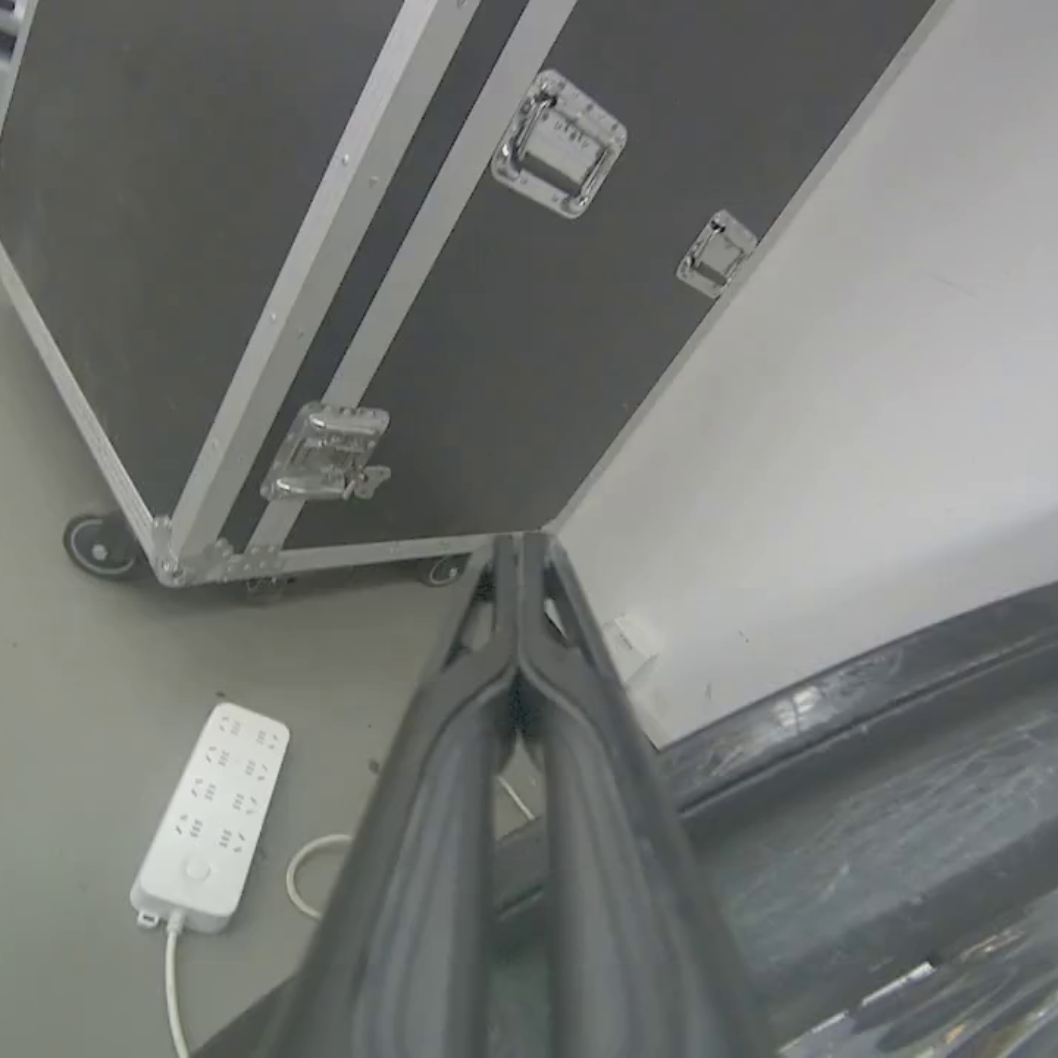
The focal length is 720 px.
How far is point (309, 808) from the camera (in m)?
0.844
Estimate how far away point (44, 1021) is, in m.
0.556
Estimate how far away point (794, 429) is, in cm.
103.5
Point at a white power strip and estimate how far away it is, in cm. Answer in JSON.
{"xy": [209, 814], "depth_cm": 74.9}
